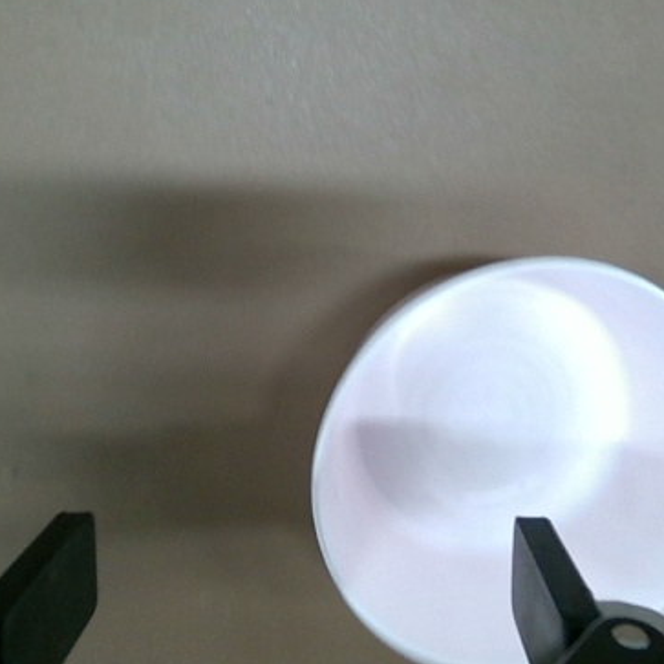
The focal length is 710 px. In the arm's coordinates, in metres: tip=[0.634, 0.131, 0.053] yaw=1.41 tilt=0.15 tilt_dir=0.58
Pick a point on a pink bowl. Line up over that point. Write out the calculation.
Pink bowl: at (529, 465)
Going straight down, the gripper lands at: (300, 445)
Gap right in the image ~ 0.067 m
Gap up in the image ~ -0.007 m
Image right, in the arm's axes = (cos(yaw), sin(yaw)) = (cos(1.41), sin(1.41)) = (0.160, 0.987)
Image up, in the arm's axes = (-sin(yaw), cos(yaw)) = (-0.987, 0.160)
Move = gap right * image right + gap up * image up = 0.067 * (0.160, 0.987) + (-0.007) * (-0.987, 0.160) = (0.018, 0.065) m
New position = tip + move = (0.634, 0.131) + (0.018, 0.065) = (0.652, 0.196) m
Length of the move = sqrt(0.018**2 + 0.065**2) = 0.067 m
Lined up before moving (within 0.02 m)? 0.067 >= 0.02, so no
